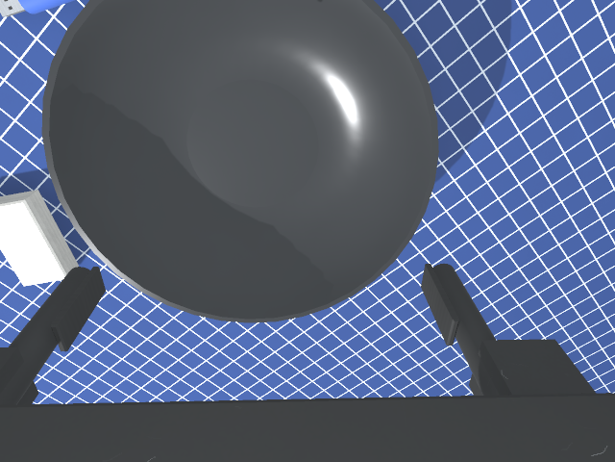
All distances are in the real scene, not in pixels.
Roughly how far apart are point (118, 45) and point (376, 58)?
0.12 meters

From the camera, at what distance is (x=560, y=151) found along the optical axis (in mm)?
246

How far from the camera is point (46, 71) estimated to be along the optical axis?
0.696 feet

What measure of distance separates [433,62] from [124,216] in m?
0.19

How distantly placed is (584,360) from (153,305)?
343 mm

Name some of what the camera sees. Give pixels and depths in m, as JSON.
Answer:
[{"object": "bowl", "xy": [241, 148], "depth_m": 0.232}, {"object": "block", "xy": [33, 240], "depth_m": 0.241}]

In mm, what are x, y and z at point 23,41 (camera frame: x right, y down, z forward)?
(-142, -94, 205)

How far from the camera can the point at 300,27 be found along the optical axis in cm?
19.4

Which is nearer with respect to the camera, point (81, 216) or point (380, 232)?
point (81, 216)

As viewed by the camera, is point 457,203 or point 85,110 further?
point 457,203

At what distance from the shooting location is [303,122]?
8.93 inches

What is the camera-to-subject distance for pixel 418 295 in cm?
29.5

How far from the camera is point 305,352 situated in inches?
12.48

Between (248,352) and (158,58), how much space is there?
213 millimetres

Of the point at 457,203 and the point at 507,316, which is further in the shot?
the point at 507,316

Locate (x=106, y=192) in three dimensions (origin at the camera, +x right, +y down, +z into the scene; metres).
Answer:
(-0.107, -0.021, 0.218)

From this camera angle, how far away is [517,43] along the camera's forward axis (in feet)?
0.71

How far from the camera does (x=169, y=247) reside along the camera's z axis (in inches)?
9.51
